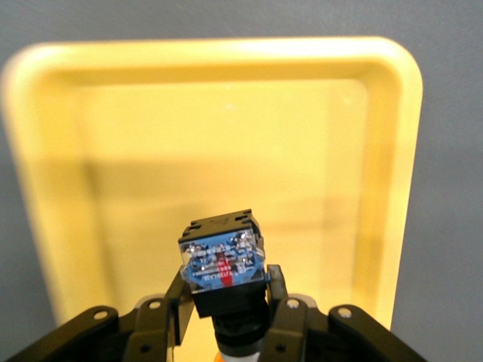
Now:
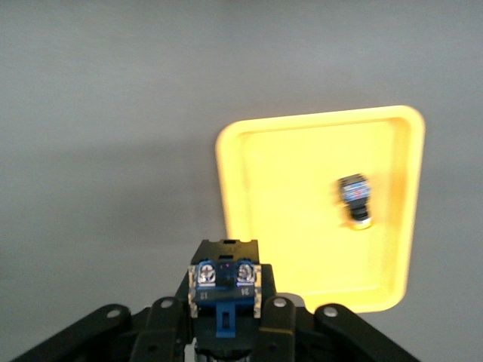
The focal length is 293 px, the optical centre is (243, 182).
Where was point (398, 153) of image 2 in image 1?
[377, 143]
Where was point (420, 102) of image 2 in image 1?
[419, 50]
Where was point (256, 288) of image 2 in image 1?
moved
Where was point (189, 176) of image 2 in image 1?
out of view
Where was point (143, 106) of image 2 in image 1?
out of view
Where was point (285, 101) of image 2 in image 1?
[160, 24]
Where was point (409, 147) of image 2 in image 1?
[397, 129]
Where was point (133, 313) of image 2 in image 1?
on the gripper
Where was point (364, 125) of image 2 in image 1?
[315, 85]
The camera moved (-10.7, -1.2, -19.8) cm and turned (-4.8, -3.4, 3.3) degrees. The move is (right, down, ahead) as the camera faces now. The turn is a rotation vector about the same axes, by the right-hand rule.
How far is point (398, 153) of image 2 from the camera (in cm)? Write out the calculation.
In image 1: (377, 143)
Lens distortion: small
With the camera's turn undone = (377, 143) rotated by (4.8, 3.4, -3.3) degrees = (398, 108)
Shift in y = 108 - 153 = -45 px
Pixels from centre = 108 - 182 = -74 px
Depth = (focal length × move down - pixels from centre × move ahead) / shift = (293 × (-1.2) - (-74) × (-19.8)) / (-45) = (-351.6 - 1465.2) / (-45) = -1816.8 / (-45) = 40.4 cm
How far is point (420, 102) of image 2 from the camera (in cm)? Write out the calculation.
In image 1: (419, 50)
Lens distortion: small
With the camera's turn undone = (419, 50) rotated by (4.8, 3.4, -3.3) degrees = (443, 2)
Shift in y = 2 - 102 = -100 px
Pixels from centre = 2 - 182 = -180 px
Depth = (focal length × move down - pixels from centre × move ahead) / shift = (293 × (-1.2) - (-180) × (-19.8)) / (-100) = (-351.6 - 3564) / (-100) = -3915.6 / (-100) = 39.2 cm
